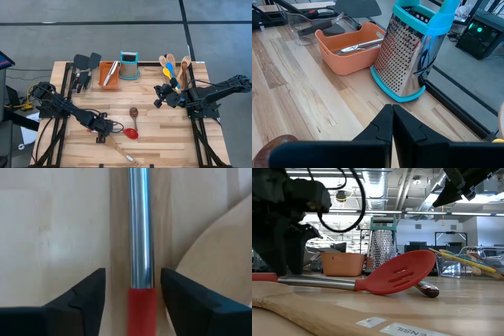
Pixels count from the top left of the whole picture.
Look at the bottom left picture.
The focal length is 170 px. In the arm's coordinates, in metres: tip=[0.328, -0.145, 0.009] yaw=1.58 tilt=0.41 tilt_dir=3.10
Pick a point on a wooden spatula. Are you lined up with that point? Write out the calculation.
Wooden spatula: at (225, 254)
Spot straight below the gripper: (135, 275)
Offset right in the image ≈ 0.069 m
Offset up in the image ≈ 0.013 m
Image right, in the arm's axes = (cos(yaw), sin(yaw)) = (cos(1.58), sin(1.58)) = (-0.009, 1.000)
Image up, in the arm's axes = (-sin(yaw), cos(yaw)) = (-1.000, -0.009)
Move = offset right × image right + offset up × image up = 0.069 × (-0.009, 1.000) + 0.013 × (-1.000, -0.009) = (-0.014, 0.069) m
Goal = tip + move = (0.328, -0.145) + (-0.014, 0.069) = (0.314, -0.076) m
Distance to move = √((-0.014)² + 0.069²) = 0.070 m
Lined up (within 0.02 m)? 0.070 ≥ 0.02, so no
